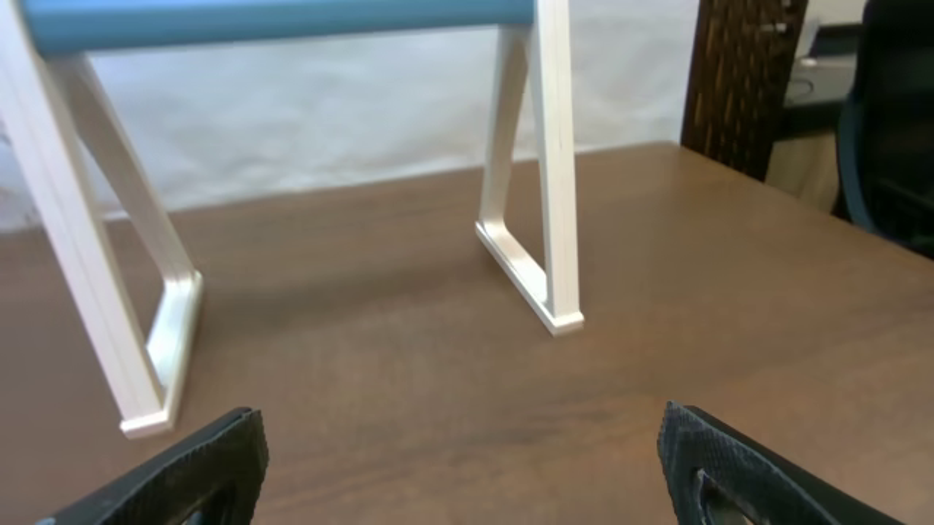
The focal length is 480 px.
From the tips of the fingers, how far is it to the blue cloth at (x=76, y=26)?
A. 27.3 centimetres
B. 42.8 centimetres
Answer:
A.
